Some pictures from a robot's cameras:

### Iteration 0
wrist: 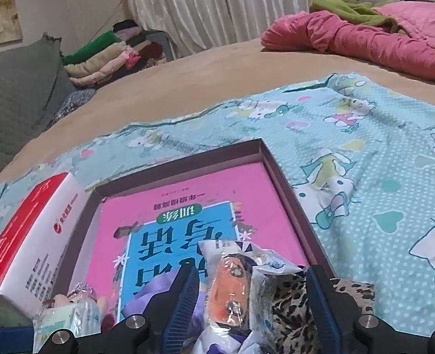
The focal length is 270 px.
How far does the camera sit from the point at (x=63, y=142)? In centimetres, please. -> From the lens, the point at (x=63, y=142) is about 74.7 cm away.
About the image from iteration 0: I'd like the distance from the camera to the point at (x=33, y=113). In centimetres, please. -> Seen from the camera, the point at (x=33, y=113) lies at a depth of 117.7 cm.

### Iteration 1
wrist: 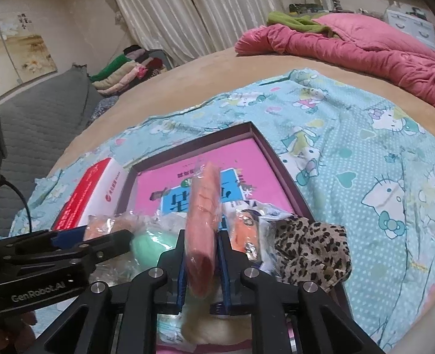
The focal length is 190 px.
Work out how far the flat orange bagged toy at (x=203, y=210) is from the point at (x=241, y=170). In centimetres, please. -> The vector from the flat orange bagged toy at (x=203, y=210) to the point at (x=241, y=170) has a length of 16.8 cm.
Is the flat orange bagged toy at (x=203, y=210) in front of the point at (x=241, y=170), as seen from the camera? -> yes
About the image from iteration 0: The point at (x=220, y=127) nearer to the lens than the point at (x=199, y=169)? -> no
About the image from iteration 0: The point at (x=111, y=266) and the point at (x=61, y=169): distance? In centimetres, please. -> The straight-line distance between the point at (x=111, y=266) and the point at (x=61, y=169) is 39.7 cm.
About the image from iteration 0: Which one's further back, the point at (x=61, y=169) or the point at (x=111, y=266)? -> When the point at (x=61, y=169) and the point at (x=111, y=266) are compared by camera distance, the farther is the point at (x=61, y=169).
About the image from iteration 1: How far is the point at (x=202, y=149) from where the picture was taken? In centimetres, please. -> The point at (x=202, y=149) sits 32.3 cm from the camera.
